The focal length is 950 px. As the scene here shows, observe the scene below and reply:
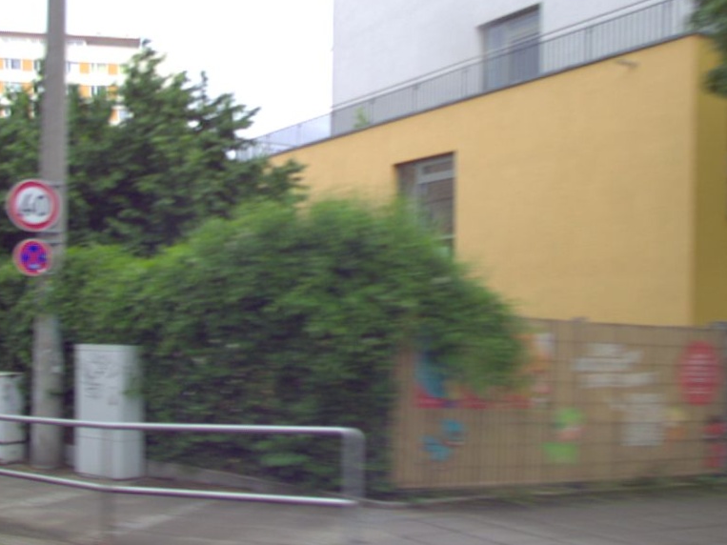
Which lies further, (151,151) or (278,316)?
(151,151)

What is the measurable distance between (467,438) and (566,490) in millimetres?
1335

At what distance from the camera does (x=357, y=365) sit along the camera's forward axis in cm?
851

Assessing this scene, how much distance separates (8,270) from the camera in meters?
11.3

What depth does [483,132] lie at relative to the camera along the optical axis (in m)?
18.4

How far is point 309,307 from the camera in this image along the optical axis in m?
8.67

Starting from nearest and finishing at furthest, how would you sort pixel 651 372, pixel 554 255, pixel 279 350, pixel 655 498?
pixel 279 350, pixel 655 498, pixel 651 372, pixel 554 255

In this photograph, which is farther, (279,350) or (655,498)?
(655,498)

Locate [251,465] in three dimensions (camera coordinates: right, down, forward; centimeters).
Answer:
(-111, 185, 923)

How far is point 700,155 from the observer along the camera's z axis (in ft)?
49.1

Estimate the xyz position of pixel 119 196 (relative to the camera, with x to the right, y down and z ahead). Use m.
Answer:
(-3.29, -0.99, 12.59)

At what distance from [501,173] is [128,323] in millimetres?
9551

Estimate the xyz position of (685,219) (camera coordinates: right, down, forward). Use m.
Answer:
(4.70, -0.74, 14.92)

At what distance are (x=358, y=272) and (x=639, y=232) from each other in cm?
815

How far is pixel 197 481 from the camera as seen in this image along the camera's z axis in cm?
954

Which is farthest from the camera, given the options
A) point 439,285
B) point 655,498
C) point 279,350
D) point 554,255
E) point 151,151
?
point 554,255

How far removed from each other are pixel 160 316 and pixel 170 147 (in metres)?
3.24

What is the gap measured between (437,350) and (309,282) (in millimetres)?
1285

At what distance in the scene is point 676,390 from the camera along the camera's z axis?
10.6m

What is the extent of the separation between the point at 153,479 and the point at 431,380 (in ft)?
10.8

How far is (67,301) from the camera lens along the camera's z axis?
1072 cm

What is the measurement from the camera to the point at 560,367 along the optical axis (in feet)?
31.7

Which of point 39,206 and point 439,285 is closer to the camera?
point 439,285
